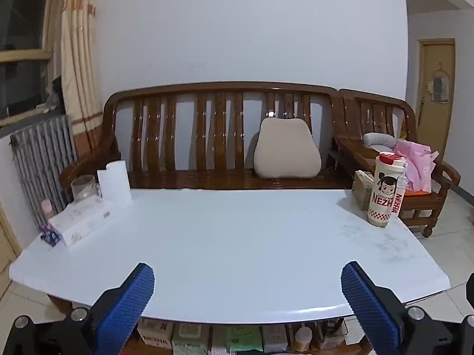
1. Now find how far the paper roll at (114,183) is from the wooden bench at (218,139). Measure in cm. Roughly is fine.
Around 97 cm.
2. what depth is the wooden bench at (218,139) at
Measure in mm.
1494 mm from the camera.
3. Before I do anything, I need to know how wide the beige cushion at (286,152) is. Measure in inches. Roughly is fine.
Around 15 in, I'd say.
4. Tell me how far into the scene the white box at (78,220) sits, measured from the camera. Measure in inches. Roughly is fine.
Roughly 20 in from the viewpoint.
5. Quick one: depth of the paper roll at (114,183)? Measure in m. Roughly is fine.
The depth is 0.61 m.
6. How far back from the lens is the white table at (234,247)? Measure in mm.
I'd say 514 mm.
